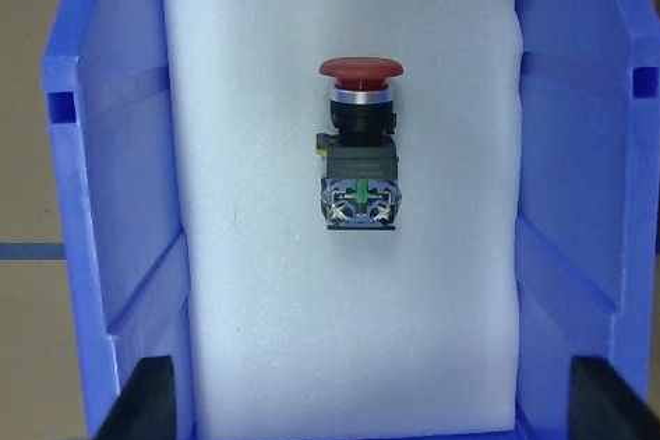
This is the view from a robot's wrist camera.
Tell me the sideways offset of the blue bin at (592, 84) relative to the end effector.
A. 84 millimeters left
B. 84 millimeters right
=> B. 84 millimeters right
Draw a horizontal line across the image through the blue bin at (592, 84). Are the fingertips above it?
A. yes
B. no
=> B. no
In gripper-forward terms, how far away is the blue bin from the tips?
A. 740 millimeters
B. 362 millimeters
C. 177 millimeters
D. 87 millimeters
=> D. 87 millimeters
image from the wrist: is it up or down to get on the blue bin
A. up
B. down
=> A. up
